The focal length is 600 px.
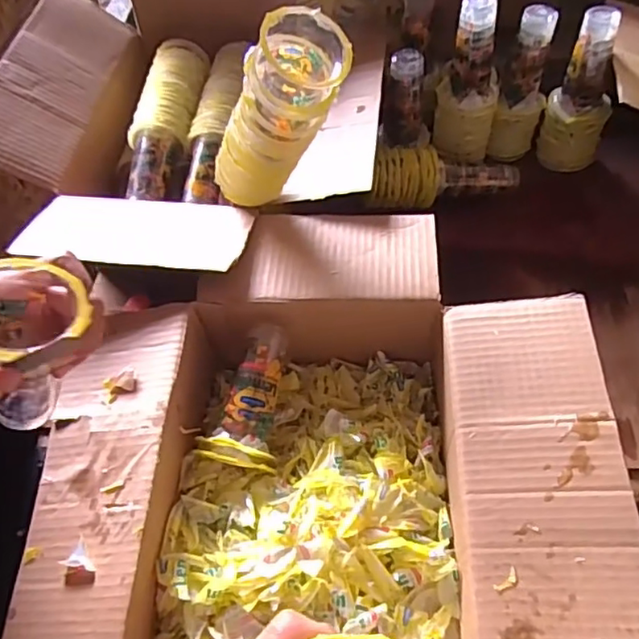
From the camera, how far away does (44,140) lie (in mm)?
690

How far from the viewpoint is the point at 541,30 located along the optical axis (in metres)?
0.725

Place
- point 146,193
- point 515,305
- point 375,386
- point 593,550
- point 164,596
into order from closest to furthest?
point 593,550 < point 164,596 < point 515,305 < point 375,386 < point 146,193

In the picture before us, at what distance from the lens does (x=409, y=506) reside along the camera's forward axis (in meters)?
0.498

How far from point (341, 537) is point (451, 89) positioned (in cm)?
57.0

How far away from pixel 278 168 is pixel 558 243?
0.395m

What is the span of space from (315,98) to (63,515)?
0.398 m

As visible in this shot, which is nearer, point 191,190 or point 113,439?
point 113,439

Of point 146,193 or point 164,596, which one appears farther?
point 146,193

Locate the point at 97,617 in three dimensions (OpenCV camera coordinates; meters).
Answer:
(-0.158, 0.213, 0.429)

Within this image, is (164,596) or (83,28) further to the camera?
(83,28)

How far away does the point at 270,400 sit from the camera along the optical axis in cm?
54.5

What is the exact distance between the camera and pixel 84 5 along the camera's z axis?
81.7 centimetres

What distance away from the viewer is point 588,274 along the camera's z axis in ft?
2.396

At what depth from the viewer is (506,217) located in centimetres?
79.9

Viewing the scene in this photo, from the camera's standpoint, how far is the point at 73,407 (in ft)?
1.753

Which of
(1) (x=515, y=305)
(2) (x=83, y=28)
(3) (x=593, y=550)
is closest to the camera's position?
(3) (x=593, y=550)

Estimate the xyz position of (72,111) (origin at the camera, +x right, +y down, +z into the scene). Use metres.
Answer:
(-0.304, -0.256, 0.732)

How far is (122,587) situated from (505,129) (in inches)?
27.85

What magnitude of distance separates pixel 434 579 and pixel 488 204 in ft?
1.715

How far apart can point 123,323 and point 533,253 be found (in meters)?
0.504

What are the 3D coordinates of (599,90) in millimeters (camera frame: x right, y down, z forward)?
(349, -286, 747)

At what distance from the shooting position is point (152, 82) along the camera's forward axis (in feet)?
2.585
